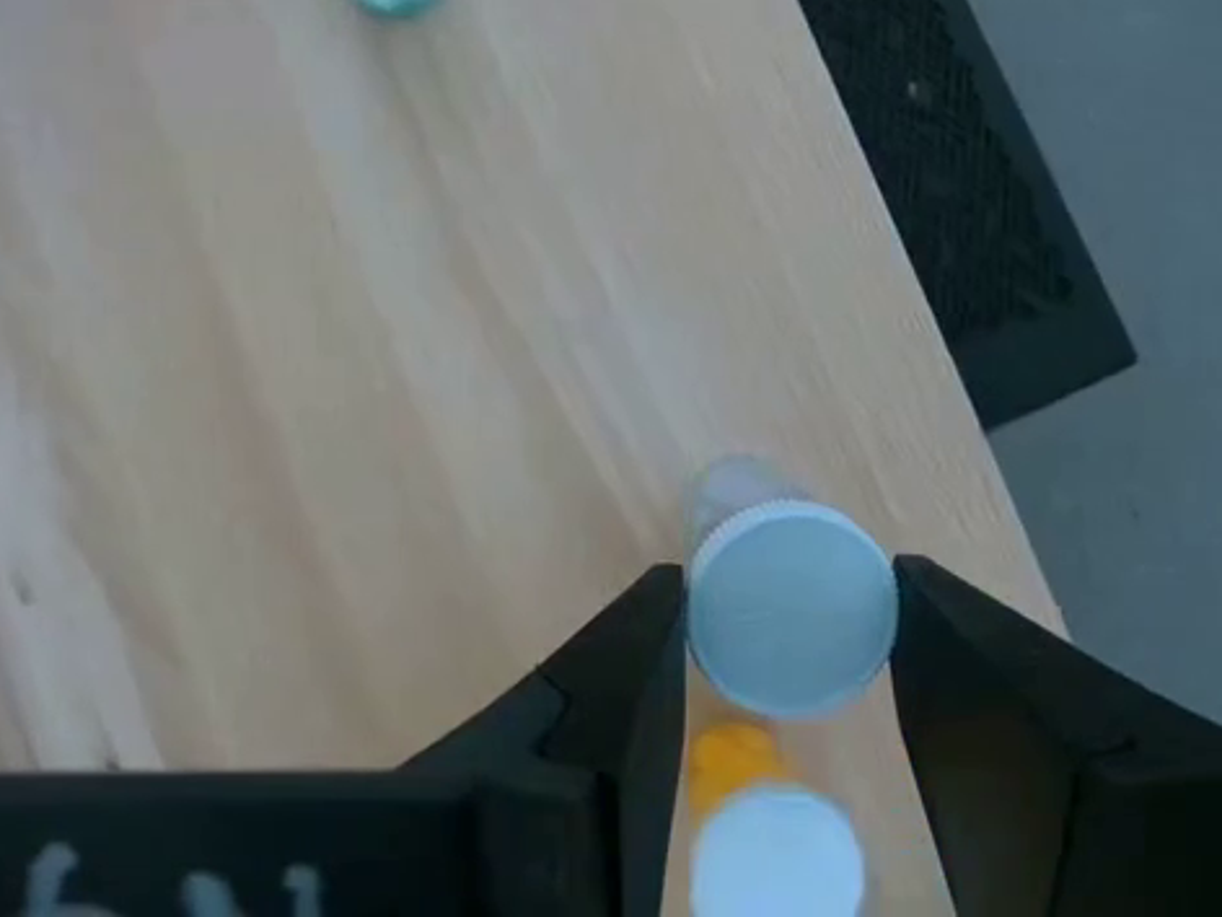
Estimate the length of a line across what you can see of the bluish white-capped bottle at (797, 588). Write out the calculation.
Physical span ≈ 2.5 cm
Endpoints: (687, 588), (894, 588)
Span in the image = 894 − 687 = 207 px
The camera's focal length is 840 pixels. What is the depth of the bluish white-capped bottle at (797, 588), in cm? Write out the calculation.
Distance = focal length × physical span ÷ span in the image = 840 × 2.5 ÷ 207 = 10.1 cm
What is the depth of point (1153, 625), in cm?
108.7
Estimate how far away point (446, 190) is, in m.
0.193
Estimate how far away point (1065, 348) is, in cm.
61.7
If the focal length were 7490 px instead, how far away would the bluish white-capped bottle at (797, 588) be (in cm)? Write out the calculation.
Distance = focal length × physical span ÷ span in the image = 7490 × 2.5 ÷ 207 = 90.5 cm
